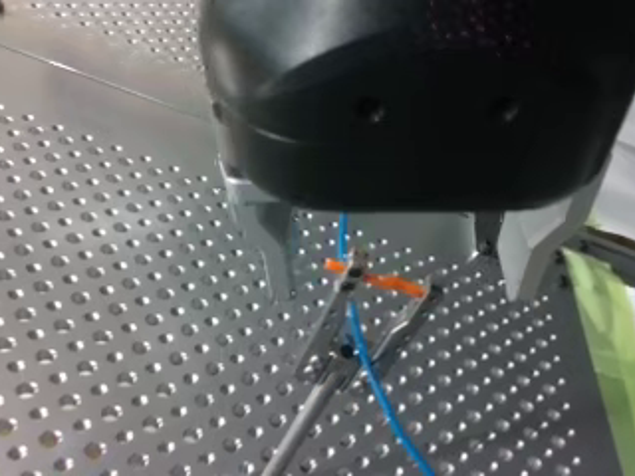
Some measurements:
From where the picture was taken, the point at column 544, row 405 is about 38.9 cm away.
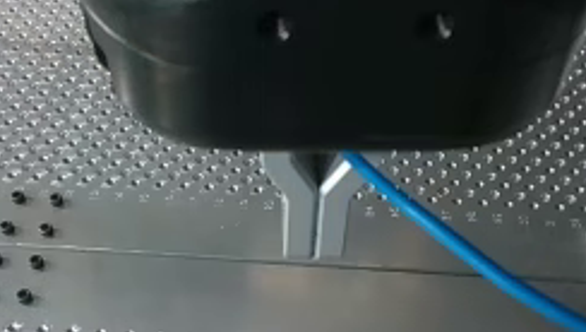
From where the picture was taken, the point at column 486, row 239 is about 56.5 cm away.
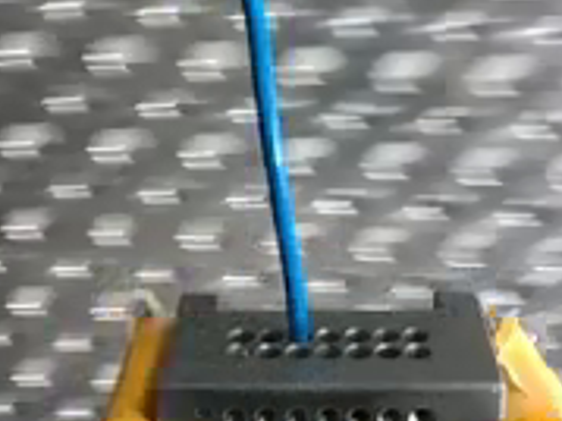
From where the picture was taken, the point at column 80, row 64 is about 20.0 cm away.
